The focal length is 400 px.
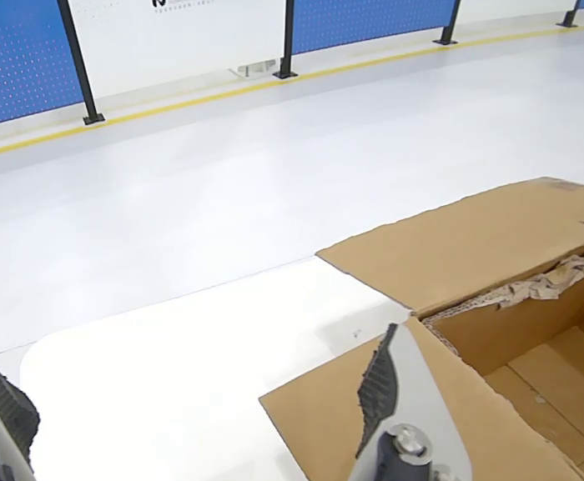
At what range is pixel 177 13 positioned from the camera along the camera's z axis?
2585mm

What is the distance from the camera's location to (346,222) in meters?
1.825

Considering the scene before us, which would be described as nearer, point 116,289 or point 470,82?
point 116,289

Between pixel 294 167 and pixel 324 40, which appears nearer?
pixel 294 167

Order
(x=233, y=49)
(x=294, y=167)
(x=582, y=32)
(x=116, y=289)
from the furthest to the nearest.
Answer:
1. (x=582, y=32)
2. (x=233, y=49)
3. (x=294, y=167)
4. (x=116, y=289)

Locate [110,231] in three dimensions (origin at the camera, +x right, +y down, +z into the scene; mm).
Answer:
(-778, -56, 1661)

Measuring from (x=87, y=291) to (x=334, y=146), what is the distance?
156.5cm

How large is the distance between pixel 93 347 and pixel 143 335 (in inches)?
6.30

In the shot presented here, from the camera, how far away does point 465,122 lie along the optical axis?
2.701 metres

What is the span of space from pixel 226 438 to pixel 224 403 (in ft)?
0.330

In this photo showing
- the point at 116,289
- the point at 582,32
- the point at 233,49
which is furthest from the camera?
the point at 582,32

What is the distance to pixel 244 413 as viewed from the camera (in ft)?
3.264

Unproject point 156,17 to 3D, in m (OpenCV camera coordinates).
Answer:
(-0.819, -1.375, 2.528)

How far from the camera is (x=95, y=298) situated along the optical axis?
52.25 inches

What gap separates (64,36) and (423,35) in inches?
111.13

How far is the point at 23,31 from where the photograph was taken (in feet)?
7.020

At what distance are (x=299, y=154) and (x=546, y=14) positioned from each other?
10.961 feet

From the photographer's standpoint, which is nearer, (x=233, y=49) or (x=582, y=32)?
(x=233, y=49)

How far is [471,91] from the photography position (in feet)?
10.214

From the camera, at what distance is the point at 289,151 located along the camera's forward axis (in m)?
2.334

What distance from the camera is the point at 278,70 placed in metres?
3.260

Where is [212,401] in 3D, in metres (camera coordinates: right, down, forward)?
(-0.198, 0.423, 1.004)

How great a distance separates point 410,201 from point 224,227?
83.6 centimetres
